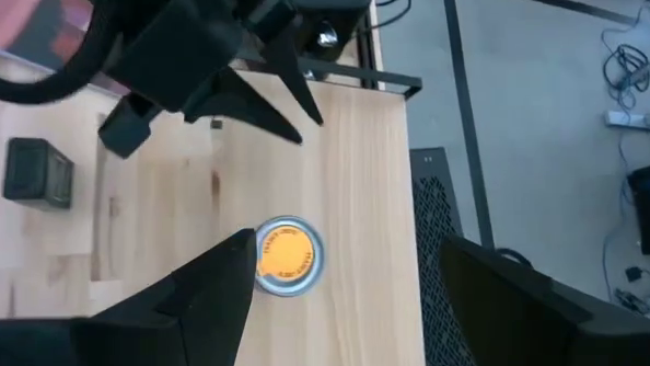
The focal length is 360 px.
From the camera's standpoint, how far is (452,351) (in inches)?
28.61

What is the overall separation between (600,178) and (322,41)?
2092 mm

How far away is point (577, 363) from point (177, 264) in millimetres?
425

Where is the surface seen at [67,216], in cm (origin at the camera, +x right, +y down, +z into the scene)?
(-29.0, 3.7, 38.7)

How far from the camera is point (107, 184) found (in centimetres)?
40.8

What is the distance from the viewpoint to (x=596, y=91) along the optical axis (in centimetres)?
205.4

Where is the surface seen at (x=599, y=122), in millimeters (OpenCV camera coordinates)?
(1530, -339, 1994)

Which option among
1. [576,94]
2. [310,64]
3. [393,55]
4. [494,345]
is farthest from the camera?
[576,94]

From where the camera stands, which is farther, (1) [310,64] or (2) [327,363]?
(1) [310,64]

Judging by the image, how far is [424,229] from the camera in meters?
0.763

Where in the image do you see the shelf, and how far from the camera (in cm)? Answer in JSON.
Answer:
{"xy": [337, 174], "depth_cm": 35.1}

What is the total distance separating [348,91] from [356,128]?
0.136 ft

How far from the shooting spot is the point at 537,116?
5.998ft

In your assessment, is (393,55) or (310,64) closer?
(310,64)

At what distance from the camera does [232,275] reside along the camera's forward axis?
81mm

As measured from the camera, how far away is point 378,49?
57.9cm

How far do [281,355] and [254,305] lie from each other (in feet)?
0.161

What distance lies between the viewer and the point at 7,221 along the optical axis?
367 millimetres
